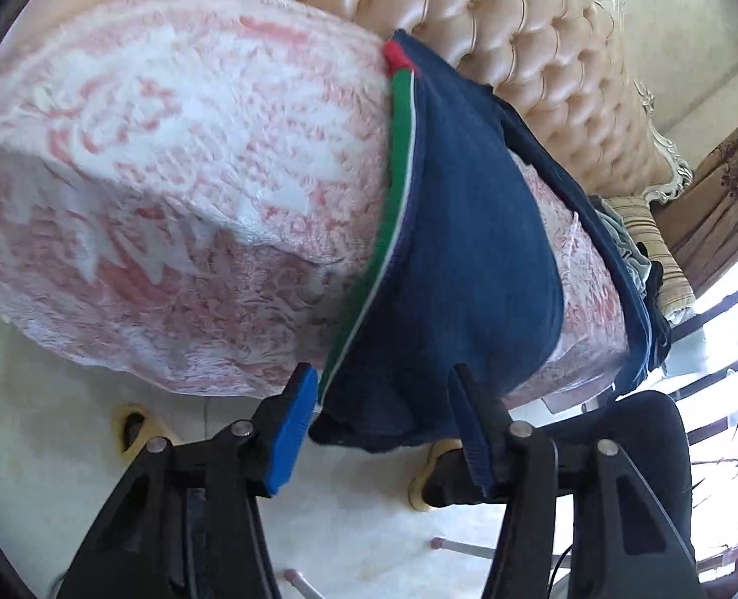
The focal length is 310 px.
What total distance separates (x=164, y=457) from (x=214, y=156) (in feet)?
0.361

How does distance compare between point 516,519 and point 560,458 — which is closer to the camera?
point 516,519

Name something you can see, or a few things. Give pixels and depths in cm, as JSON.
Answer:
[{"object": "pink-and-white sofa cover", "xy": [179, 173], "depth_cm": 9.3}]

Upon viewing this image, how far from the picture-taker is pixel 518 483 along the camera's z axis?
2.51 inches

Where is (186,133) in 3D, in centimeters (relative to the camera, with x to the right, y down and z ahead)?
(-7.4, -6.7, 9.4)

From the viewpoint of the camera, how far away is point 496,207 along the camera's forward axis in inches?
7.19

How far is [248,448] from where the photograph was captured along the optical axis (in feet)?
0.262

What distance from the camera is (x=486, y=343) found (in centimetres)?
16.5

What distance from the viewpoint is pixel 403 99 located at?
0.161 metres

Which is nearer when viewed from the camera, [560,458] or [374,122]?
[560,458]

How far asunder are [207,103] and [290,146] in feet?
0.151

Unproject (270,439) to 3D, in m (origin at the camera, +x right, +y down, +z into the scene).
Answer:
(-0.030, 0.042, 0.081)

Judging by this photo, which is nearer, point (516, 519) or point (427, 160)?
point (516, 519)

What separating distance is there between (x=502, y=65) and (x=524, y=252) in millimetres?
658

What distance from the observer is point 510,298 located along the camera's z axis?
17.1 cm

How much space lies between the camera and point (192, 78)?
10.0 centimetres

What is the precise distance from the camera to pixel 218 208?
0.339ft

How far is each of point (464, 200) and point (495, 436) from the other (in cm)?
12.9
